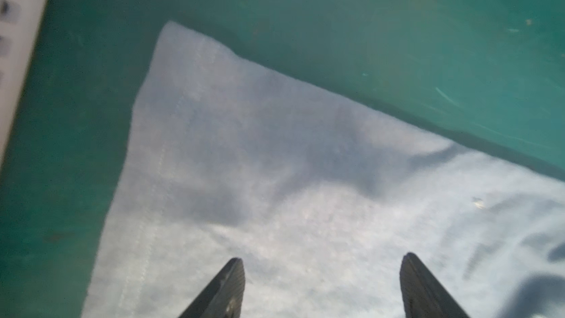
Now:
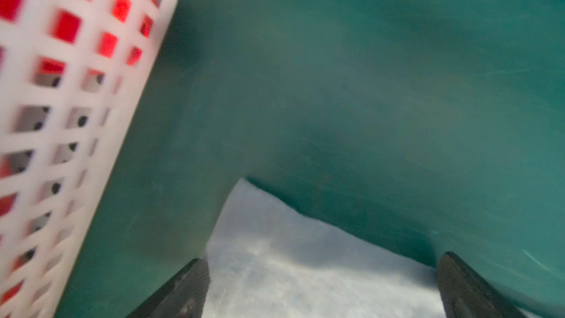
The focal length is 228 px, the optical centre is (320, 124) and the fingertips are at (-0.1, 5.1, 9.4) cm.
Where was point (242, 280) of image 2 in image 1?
[185, 124]
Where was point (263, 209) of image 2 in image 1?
[198, 49]
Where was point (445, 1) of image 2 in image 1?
out of view
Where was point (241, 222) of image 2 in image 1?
[176, 62]
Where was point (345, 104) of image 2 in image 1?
out of view
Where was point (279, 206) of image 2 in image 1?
[213, 45]
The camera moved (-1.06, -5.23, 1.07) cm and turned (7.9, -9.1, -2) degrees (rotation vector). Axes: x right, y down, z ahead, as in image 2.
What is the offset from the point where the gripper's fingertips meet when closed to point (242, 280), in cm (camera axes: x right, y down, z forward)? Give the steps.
Same point in image 1: (185, 124)
Lens distortion: small
Without the rotation = (185, 124) rotated by (-7.9, 9.1, 2) degrees = (229, 151)
Shift in y = 151 - 280 = -129 px
Pixels from centre = 151 - 124 = 27 px
Depth = (focal length × move down - pixels from centre × move ahead) / shift = (228 × (-5.23) - 27 × 1.07) / (-129) = (-1192.44 - 28.89) / (-129) = -1221.33 / (-129) = 9.5 cm
Right of the camera ≈ -3.3 cm
Down from the camera ≈ 6.0 cm
Offset = (right, down, depth) - fingertips = (-3.3, 6.0, 9.5) - (-0.1, 5.1, 9.4) = (-3.2, 0.9, 0.1) cm
Between the fingers? maybe
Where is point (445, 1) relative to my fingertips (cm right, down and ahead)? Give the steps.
Same point in image 1: out of view, so can't triangulate
Depth by eye ≈ 10.1 cm
Right of the camera ≈ 5.5 cm
Down from the camera ≈ -5.1 cm
Offset = (right, down, depth) - fingertips = (5.5, -5.1, 10.1) - (-0.1, 5.1, 9.4) = (5.6, -10.2, 0.7) cm
Between the fingers? no
